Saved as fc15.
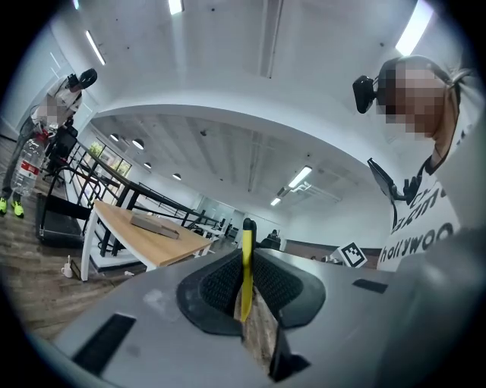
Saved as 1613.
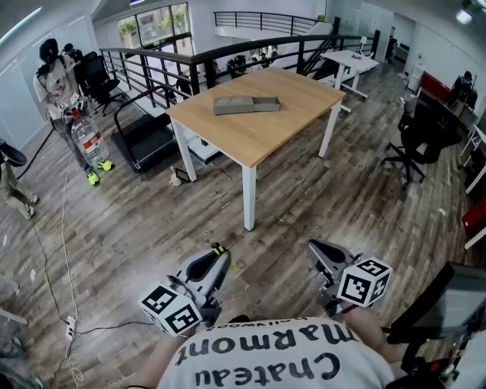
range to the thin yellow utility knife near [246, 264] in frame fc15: 0.1 m
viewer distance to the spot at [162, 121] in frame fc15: 3.5 m
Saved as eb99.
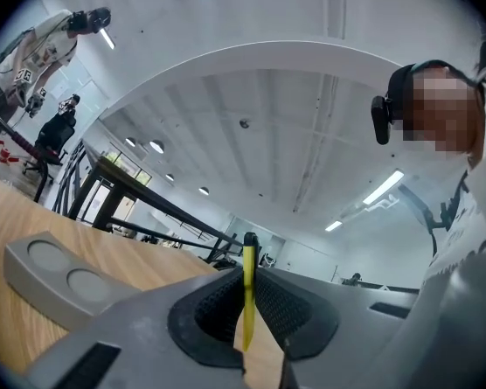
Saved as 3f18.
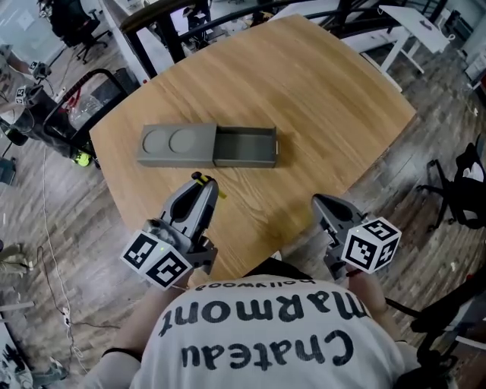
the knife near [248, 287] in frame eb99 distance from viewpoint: 0.1 m
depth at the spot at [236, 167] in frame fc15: 4.9 m
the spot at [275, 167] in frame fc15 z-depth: 3.9 m
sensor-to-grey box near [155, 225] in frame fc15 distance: 0.7 m
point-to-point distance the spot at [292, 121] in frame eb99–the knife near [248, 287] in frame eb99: 3.0 m
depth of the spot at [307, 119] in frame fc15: 1.1 m
